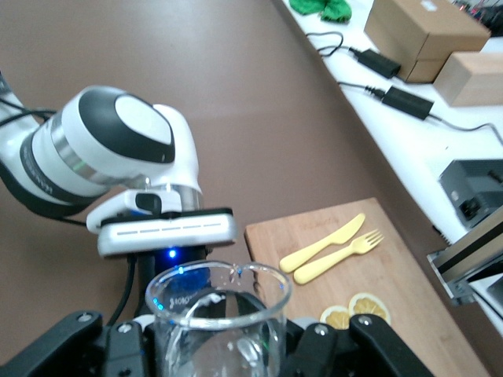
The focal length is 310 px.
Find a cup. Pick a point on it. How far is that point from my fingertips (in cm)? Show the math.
Where the fingertips would meet: at (233, 300), depth: about 16.4 cm
Cup: at (218, 310), depth: about 13.7 cm
Forward = object depth - fingertip depth = 13.7 - 16.4 = -2.7 cm
Right of the fingertips: about -0.5 cm
Down from the fingertips: about -0.5 cm
Distance = sqrt(forward^2 + right^2 + down^2) = sqrt((-2.7)^2 + (-0.5)^2 + (-0.5)^2) = 2.8 cm
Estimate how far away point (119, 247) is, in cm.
25.6
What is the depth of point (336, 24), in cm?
96.9
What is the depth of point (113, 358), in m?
0.094
